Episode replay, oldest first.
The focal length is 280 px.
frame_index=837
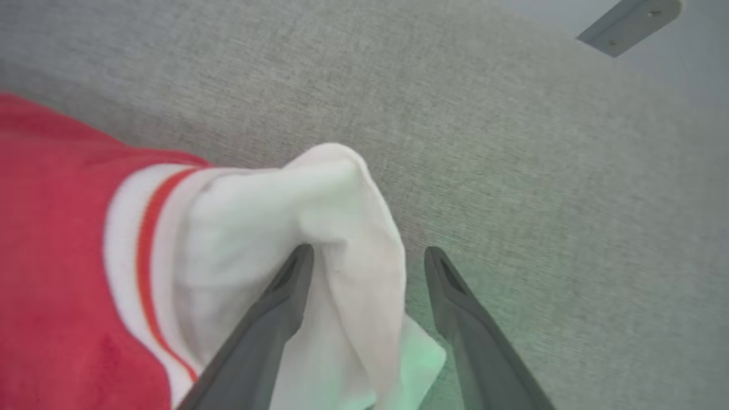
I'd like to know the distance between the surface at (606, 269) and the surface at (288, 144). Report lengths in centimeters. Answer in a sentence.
From the surface at (606, 269) to the surface at (288, 144) it is 15.5 centimeters.
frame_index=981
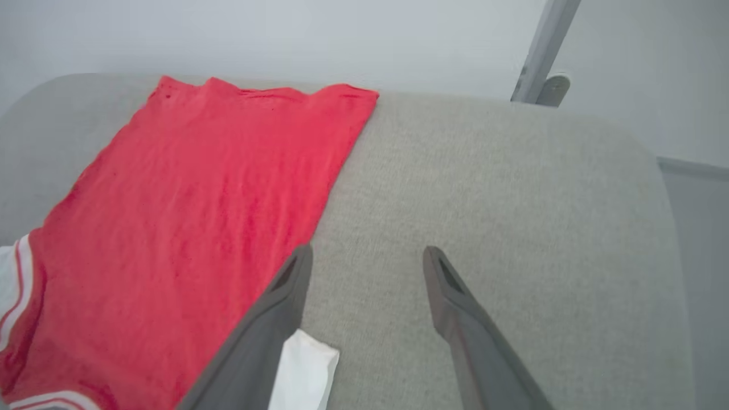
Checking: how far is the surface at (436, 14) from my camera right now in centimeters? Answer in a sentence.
The z-distance from the camera to the surface at (436, 14) is 38.9 centimeters.
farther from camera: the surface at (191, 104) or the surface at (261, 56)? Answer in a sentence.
Between the surface at (261, 56) and the surface at (191, 104), the one that lies farther from the camera is the surface at (261, 56).
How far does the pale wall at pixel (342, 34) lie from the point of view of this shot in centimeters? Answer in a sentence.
In this image, the depth of the pale wall at pixel (342, 34) is roughly 43.4 centimeters.
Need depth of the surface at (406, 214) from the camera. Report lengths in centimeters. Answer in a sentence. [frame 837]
The estimated depth of the surface at (406, 214) from the camera is 12.0 centimeters.
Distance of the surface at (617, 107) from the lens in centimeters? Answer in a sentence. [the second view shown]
From where the picture was taken, the surface at (617, 107) is about 50.1 centimeters away.
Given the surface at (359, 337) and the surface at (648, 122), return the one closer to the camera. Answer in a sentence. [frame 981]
The nearer to the camera, of the surface at (359, 337) and the surface at (648, 122), is the surface at (359, 337).
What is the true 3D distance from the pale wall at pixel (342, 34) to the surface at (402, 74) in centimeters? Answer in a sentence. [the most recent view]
The Euclidean distance from the pale wall at pixel (342, 34) to the surface at (402, 74) measures 11.6 centimeters.
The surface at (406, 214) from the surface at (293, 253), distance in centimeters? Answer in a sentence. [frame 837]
The segment joining the surface at (406, 214) and the surface at (293, 253) has a length of 5.0 centimeters.
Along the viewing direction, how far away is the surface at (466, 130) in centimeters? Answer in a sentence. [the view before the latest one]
Relative to the camera, the surface at (466, 130) sits at a depth of 12.6 centimeters.
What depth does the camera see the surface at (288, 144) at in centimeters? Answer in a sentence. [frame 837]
The depth at the surface at (288, 144) is 11.6 centimeters.
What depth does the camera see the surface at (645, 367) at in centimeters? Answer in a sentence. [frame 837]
The camera is separated from the surface at (645, 367) by 12.8 centimeters.
